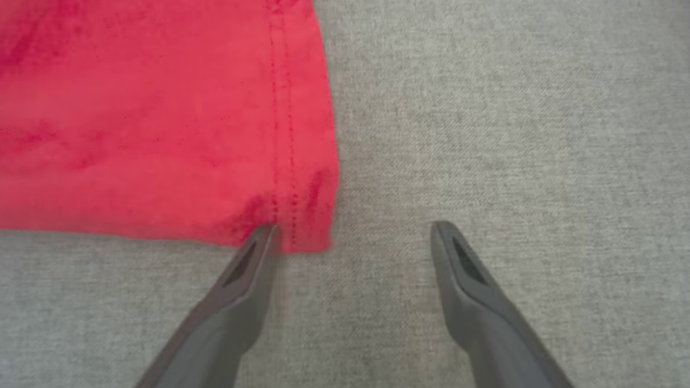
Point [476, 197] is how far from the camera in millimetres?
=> 119 millimetres
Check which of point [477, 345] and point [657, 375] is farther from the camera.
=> Point [657, 375]
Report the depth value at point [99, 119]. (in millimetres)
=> 130 millimetres
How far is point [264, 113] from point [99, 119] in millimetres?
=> 54 millimetres
